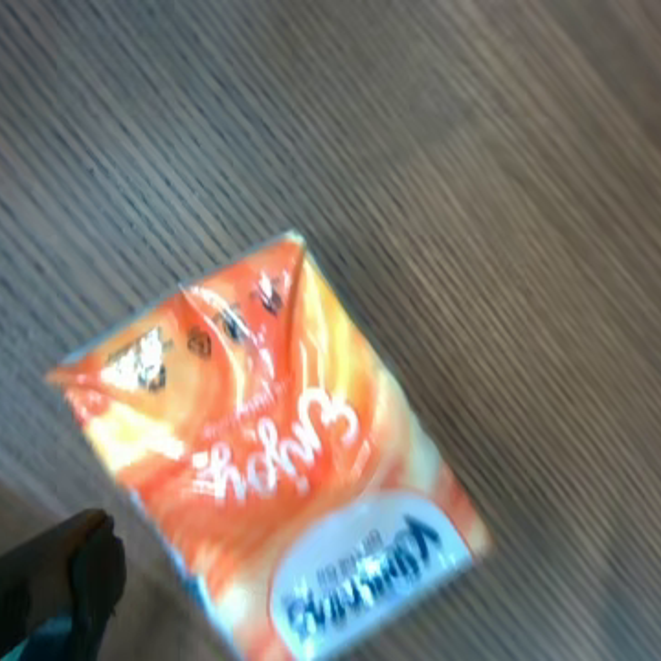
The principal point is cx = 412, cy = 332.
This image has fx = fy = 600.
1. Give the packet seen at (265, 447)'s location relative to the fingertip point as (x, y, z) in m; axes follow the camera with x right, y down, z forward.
-0.025, -0.013, 0.011
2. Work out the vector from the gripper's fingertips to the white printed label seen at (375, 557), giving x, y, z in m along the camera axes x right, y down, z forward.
-0.005, 0.007, 0.011
